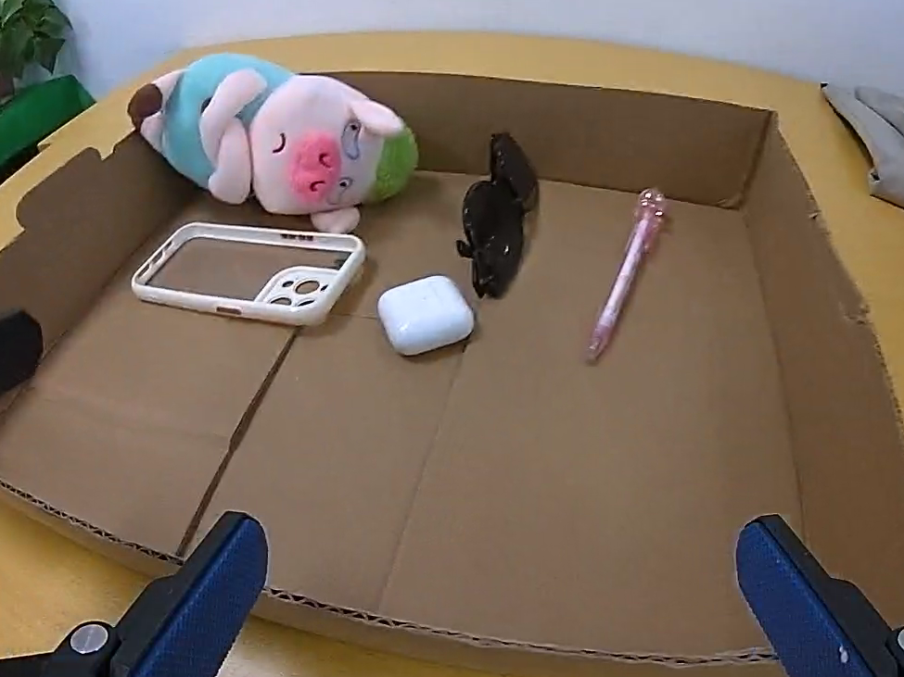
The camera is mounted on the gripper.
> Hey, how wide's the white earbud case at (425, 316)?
44 mm.
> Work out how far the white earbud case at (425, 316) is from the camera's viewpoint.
278 mm.
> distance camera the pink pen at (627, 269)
318 mm.
